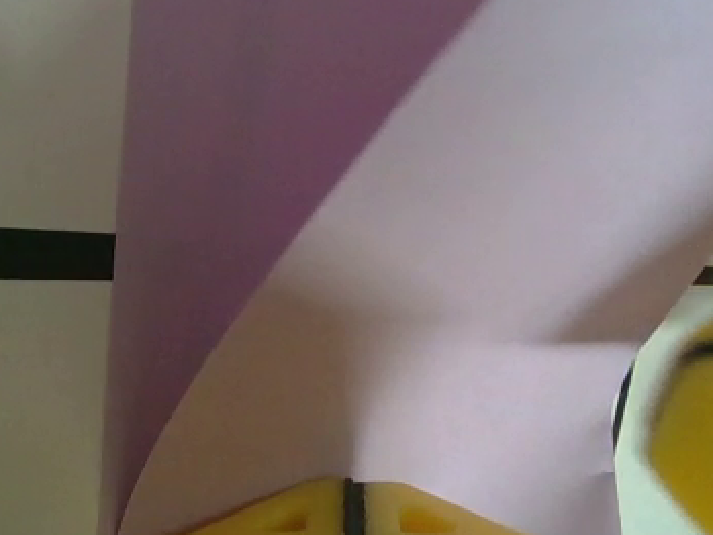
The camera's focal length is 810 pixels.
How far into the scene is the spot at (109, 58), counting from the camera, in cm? Roughly 6.3 cm
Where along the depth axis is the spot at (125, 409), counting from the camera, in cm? Roughly 7.2 cm
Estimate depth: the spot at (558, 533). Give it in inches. Roughly 5.4 in
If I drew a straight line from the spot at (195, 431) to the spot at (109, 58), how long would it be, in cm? Roughly 3.6 cm
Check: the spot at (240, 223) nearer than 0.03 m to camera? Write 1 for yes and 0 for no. 0
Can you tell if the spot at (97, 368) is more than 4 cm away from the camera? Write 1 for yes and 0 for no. 1
